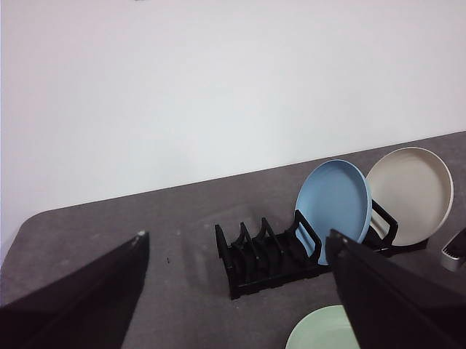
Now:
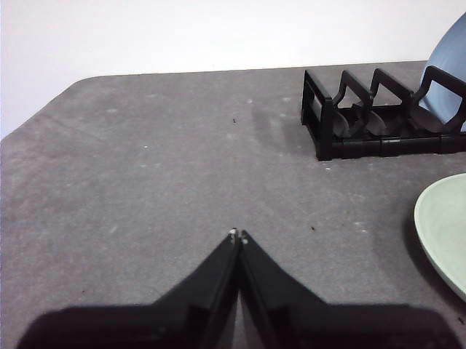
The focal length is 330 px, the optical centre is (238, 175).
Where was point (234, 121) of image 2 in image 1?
[168, 260]
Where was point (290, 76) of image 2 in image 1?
[208, 194]
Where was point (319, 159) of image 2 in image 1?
[231, 298]
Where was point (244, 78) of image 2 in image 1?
[171, 200]
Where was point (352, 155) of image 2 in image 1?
[253, 291]
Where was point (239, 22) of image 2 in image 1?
[161, 155]
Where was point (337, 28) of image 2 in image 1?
[238, 149]
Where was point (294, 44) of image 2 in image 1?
[208, 164]
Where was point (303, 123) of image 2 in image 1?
[220, 256]
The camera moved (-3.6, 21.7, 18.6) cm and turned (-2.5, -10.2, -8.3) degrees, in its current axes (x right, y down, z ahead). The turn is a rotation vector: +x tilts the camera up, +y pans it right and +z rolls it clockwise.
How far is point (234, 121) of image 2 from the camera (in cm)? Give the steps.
In image 1: (168, 260)
Lens distortion: small
With the camera's turn undone = (168, 260) rotated by (2.5, 10.2, 8.3) degrees = (218, 237)
Shift in y = 237 - 121 = 116 px
Pixels from centre = 237 - 175 = 62 px
Depth = (focal length * move down - pixels from centre * move ahead) / shift = (330 * 21.7 - 62 * 18.6) / 116 = (7161 - 1153.2) / 116 = 6007.8 / 116 = 51.8 cm
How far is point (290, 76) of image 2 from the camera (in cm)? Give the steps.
In image 1: (208, 194)
Lens distortion: small
With the camera's turn undone = (208, 194) rotated by (2.5, 10.2, 8.3) degrees = (265, 179)
Shift in y = 179 - 76 = 103 px
Pixels from centre = 179 - 175 = 4 px
Depth = (focal length * move down - pixels from centre * move ahead) / shift = (330 * 21.7 - 4 * 18.6) / 103 = (7161 - 74.4) / 103 = 7086.6 / 103 = 68.8 cm
